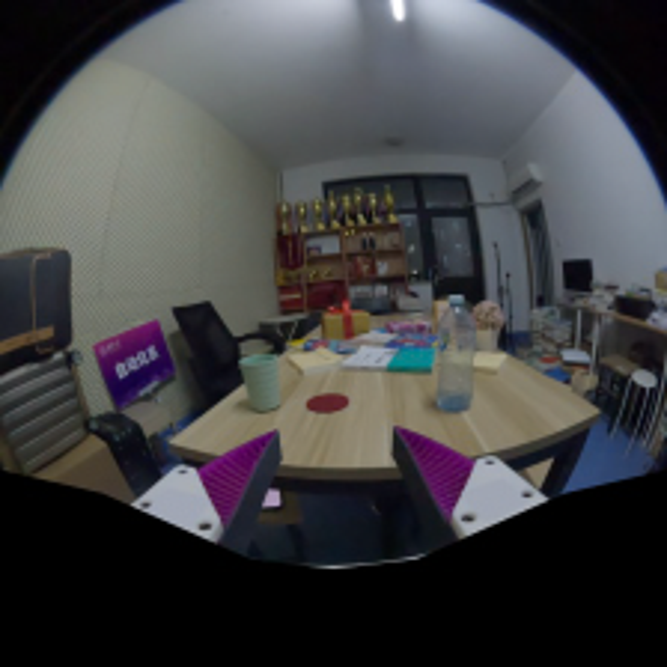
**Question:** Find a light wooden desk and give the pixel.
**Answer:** 358,427

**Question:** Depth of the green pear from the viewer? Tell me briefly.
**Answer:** The camera can't see the green pear from here.

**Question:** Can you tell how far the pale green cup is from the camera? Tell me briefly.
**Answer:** The camera is 0.53 meters from the pale green cup.

